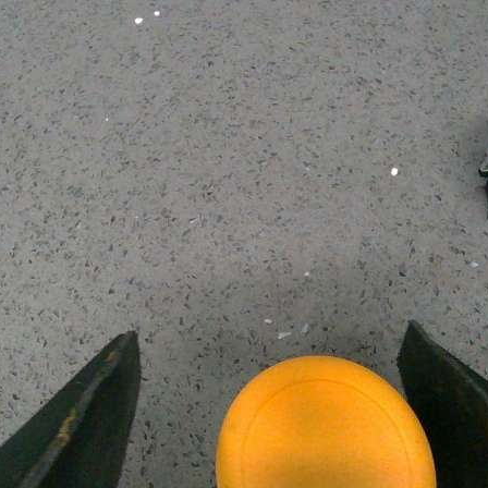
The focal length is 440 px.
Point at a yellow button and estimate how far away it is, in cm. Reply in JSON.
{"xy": [318, 431], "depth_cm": 7.4}
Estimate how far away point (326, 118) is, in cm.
20.0
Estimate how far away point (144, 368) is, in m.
0.157
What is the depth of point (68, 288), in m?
0.175
